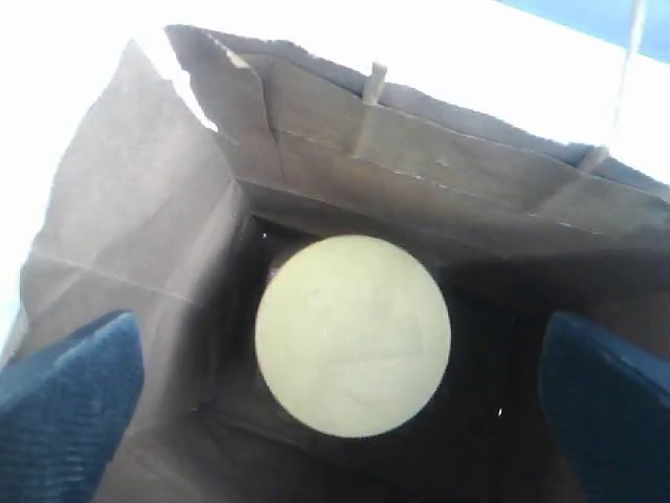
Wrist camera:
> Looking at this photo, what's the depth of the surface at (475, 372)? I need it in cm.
36.6 centimeters
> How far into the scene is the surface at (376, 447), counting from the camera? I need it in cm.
35.9 centimeters
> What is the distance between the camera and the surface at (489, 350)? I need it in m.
0.369 meters
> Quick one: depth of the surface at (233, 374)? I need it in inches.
14.3 inches
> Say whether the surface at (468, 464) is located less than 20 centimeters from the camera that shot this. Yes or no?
no
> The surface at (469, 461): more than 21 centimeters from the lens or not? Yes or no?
yes
